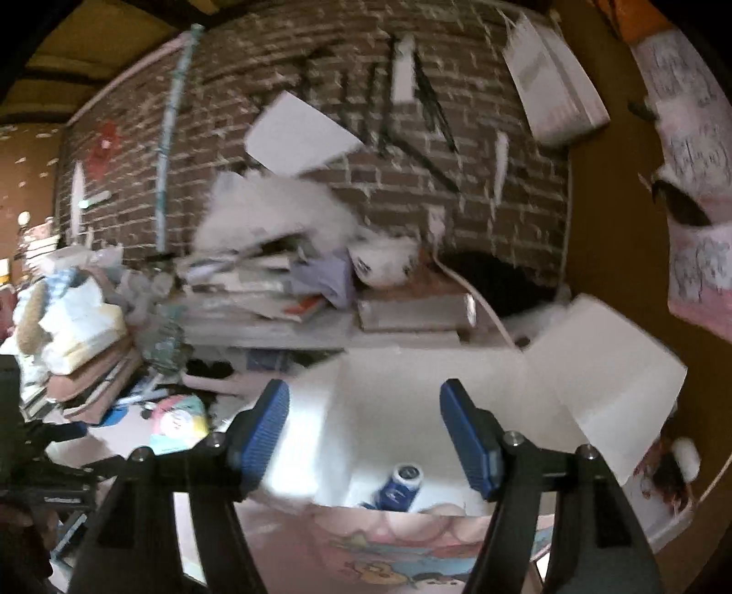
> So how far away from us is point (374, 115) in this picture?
Close to 57.7 cm.
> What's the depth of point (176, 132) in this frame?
I'd estimate 62.9 cm.
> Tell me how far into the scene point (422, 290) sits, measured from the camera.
38.2 cm.
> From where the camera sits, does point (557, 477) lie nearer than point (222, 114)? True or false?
True.
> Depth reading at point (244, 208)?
It's 50.1 cm away.
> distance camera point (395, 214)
Estimated at 65.0 cm.
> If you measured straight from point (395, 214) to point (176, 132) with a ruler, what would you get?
Looks like 78.4 cm.
